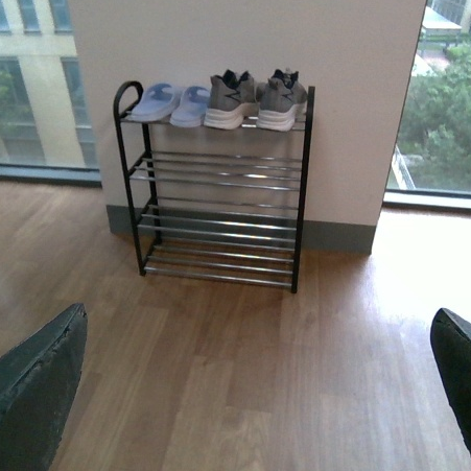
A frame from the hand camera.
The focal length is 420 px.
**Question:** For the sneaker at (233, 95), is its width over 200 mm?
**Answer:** nope

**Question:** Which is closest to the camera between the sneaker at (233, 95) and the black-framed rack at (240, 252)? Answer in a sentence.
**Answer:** Comparing the sneaker at (233, 95) and the black-framed rack at (240, 252), the smaller distance from the camera belongs to the sneaker.

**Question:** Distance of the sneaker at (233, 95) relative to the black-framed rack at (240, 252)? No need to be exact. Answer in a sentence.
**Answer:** Going straight from the black-framed rack at (240, 252) to the sneaker at (233, 95) covers 585 mm.

